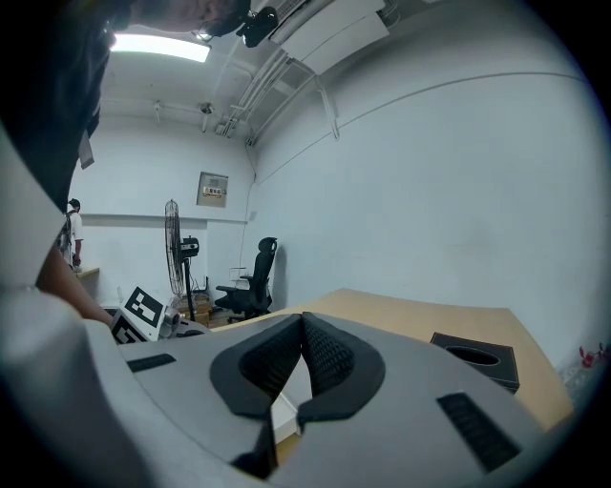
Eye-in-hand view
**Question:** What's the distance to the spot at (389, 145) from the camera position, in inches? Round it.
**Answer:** approx. 31in

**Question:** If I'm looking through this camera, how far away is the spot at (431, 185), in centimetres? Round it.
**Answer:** approx. 63cm

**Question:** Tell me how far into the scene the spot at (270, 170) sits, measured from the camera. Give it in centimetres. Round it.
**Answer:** approx. 190cm

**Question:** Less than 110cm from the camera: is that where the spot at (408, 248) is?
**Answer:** yep

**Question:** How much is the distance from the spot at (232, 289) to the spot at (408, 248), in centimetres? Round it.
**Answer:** approx. 148cm

